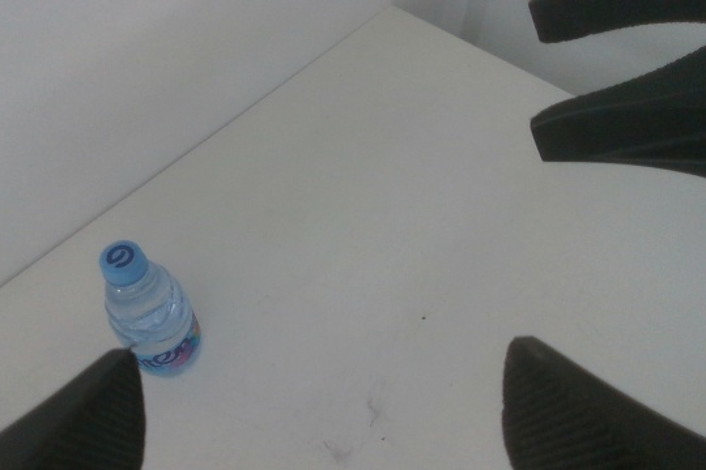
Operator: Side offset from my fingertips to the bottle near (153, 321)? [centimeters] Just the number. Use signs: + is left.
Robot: 12.4
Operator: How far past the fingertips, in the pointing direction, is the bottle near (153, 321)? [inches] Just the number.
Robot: 12.5
